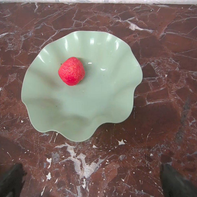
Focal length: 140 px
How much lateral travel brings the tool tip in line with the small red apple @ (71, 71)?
Approximately 3.4cm to the left.
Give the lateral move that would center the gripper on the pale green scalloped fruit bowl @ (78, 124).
Probably 1.8cm to the left.
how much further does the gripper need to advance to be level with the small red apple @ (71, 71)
Roughly 21.2cm ahead of the tips.
